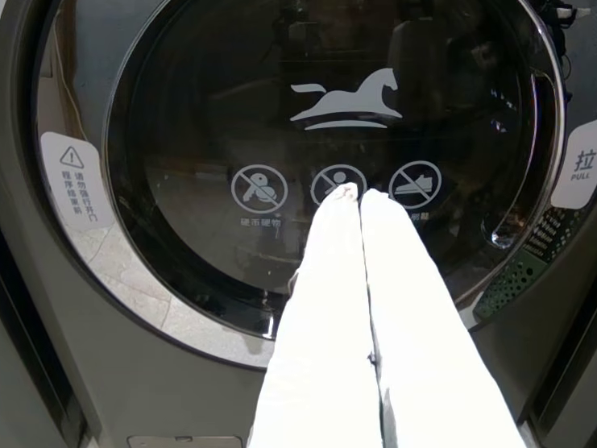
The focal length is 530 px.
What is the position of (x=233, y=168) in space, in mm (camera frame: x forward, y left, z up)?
(495, 60, 52)

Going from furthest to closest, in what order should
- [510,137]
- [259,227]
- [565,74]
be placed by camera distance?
[259,227] → [510,137] → [565,74]

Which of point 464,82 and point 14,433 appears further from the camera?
point 14,433

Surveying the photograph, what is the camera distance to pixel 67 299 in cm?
57.8

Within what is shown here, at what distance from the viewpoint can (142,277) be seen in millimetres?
543

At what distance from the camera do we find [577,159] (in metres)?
0.50

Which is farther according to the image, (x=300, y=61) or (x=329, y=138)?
(x=329, y=138)

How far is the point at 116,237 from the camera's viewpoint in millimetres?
513

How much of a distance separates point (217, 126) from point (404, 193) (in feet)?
0.62

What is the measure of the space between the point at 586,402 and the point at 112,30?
78.1cm

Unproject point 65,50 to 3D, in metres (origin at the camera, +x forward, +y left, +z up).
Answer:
(0.416, 0.179, 0.134)

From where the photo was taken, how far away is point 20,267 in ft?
1.87

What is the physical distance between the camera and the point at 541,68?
0.45m

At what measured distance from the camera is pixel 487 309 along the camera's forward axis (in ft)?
2.00

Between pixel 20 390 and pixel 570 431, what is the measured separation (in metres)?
0.81

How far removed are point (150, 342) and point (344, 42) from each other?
0.40 meters

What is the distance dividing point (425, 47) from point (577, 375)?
0.56 m

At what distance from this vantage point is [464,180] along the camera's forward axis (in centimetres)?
51.7

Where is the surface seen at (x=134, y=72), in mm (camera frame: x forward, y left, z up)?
(431, 131, 121)

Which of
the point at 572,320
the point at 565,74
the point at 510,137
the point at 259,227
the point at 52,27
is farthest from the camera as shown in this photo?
the point at 572,320

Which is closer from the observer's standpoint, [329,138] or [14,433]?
[329,138]

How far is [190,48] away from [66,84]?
0.342ft

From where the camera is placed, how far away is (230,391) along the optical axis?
2.204ft
